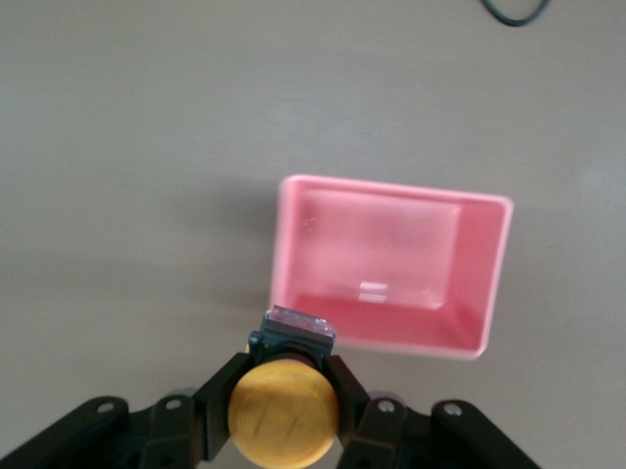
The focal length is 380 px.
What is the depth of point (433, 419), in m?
0.104
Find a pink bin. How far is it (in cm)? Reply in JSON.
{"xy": [389, 261], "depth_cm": 31.2}
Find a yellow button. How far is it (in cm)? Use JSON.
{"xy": [284, 407], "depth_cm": 12.6}
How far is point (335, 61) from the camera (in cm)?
28.9
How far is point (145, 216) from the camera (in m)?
0.312
